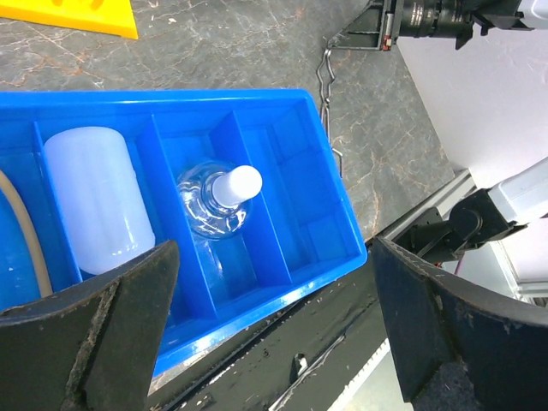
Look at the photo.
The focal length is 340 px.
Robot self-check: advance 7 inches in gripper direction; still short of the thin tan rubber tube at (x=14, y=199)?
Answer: No.
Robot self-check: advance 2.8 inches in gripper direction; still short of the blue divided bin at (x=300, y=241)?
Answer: Yes.
